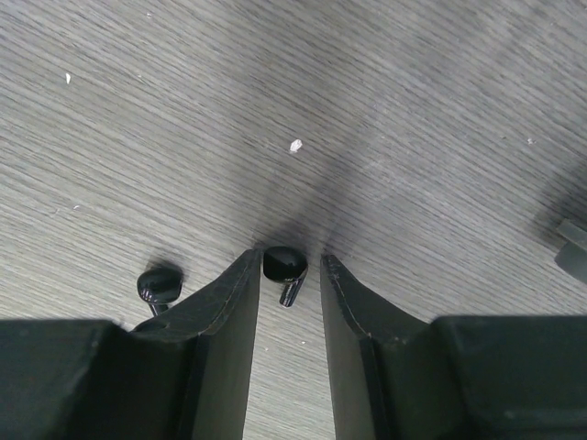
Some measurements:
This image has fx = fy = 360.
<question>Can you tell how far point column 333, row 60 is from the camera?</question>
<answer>115 mm</answer>
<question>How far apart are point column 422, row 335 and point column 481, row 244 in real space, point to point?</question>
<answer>120 mm</answer>
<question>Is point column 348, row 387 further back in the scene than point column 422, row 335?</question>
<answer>yes</answer>
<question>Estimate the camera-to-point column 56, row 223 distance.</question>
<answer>147 mm</answer>
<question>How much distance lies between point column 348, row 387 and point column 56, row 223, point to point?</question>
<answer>135 mm</answer>
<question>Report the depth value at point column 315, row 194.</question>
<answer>136 mm</answer>
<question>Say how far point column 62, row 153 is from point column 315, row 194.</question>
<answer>95 mm</answer>
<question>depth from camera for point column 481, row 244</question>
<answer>143 mm</answer>
